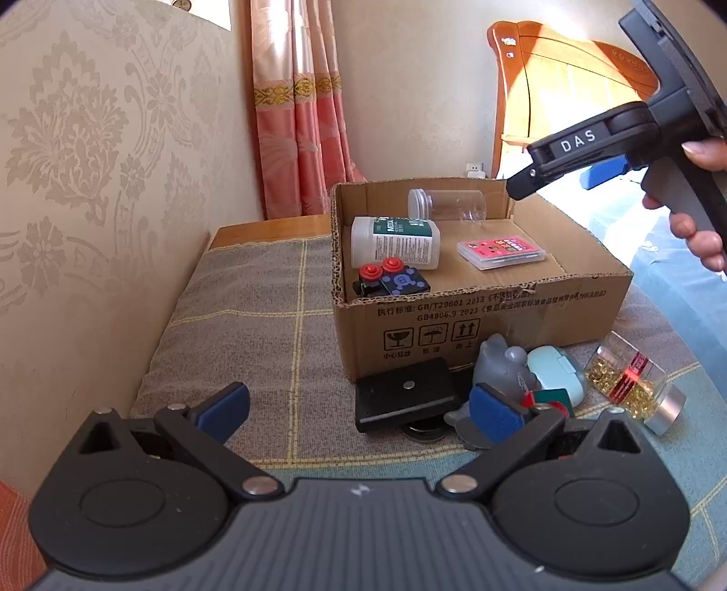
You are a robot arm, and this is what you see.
Operator: Checking: how far is the pale teal case @ (557, 371) from my camera right now (mm)? No need to be exact. Digits only.
Robot: 221
Operator: Checking: how far is the black flat case @ (407, 398) from my camera right now (mm)? No need to be exact. Digits only.
Robot: 210
Operator: Checking: how far is the surface at (558, 310) from my camera right now (mm)? No need to be exact. Digits only.
Robot: 227
Operator: Checking: how far is the flat red-labelled case @ (500, 251) from my camera right now (mm)? No need to be exact. Digits only.
Robot: 333
Operator: Checking: how far is the cardboard box @ (482, 318) from my camera right now (mm)? No need to be exact. Digits only.
Robot: 224
Operator: Checking: how far is the surface at (357, 346) from my camera right now (mm)? No need to be exact. Digits only.
Robot: 227
Operator: Do you think the surface at (73, 295) or the surface at (572, 398) is closer to the camera?
Robot: surface at (73, 295)
Operator: how far away is the surface at (359, 110) from the camera in this shot
[mm] No need to be exact. Digits only.
Robot: 1233
